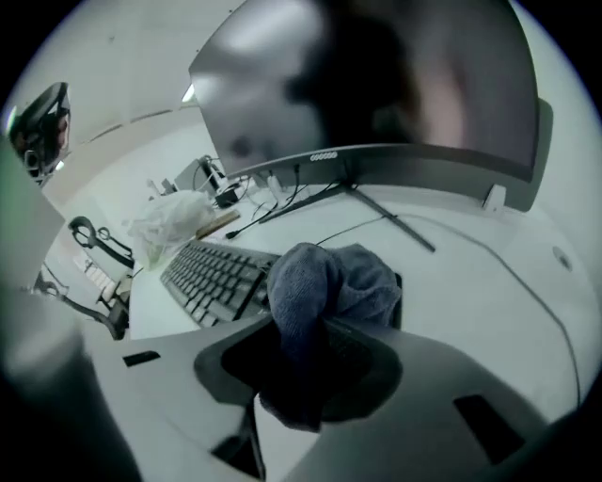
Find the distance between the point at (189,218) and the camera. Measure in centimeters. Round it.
From the lens, the point at (189,218) is about 37 cm away.
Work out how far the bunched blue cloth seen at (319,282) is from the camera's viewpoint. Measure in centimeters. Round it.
The distance from the camera to the bunched blue cloth seen at (319,282) is 9 cm.
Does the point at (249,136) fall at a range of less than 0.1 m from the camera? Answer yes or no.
No.
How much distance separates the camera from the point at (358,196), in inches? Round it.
The point at (358,196) is at a depth of 10 in.
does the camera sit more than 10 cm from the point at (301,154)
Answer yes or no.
Yes.
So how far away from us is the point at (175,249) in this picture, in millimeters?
The distance between the lens and the point at (175,249) is 346 mm.
